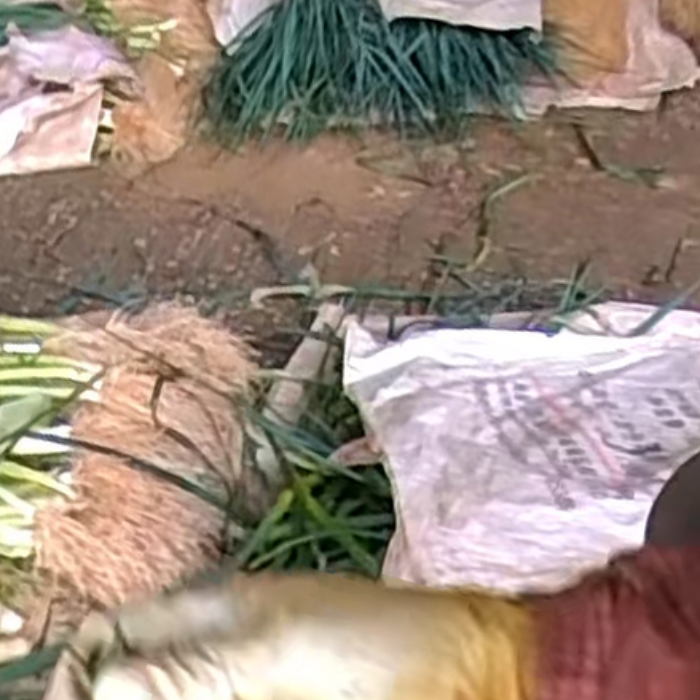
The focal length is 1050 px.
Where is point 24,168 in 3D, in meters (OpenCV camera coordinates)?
(-0.568, -0.317, 1.807)

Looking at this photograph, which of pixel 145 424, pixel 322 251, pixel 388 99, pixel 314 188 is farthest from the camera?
pixel 388 99

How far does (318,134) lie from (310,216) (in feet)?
1.014

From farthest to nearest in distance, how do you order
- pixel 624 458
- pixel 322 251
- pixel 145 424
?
pixel 322 251
pixel 624 458
pixel 145 424

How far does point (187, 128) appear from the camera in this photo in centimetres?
187.5

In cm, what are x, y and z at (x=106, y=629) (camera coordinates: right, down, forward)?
(-7.0, 8.0, 30.7)

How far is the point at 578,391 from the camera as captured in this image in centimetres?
114.4

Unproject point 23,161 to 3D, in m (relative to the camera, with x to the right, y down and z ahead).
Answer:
(-0.571, -0.328, 1.804)

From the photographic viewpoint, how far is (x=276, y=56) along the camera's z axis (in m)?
2.026

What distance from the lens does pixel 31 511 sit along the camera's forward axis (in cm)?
79.6

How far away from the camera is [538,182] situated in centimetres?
176.0

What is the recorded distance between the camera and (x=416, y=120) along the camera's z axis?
75.32 inches

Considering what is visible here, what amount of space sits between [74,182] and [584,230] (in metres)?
0.852

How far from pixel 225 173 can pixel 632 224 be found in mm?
674

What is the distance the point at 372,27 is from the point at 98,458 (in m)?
1.433

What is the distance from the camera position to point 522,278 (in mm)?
1474

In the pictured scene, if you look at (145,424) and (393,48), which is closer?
(145,424)

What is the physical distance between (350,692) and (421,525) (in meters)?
0.543

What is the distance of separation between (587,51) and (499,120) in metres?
0.326

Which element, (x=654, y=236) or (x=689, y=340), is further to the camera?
(x=654, y=236)

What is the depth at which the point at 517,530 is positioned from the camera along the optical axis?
0.825m

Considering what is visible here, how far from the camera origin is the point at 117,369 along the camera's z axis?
881mm
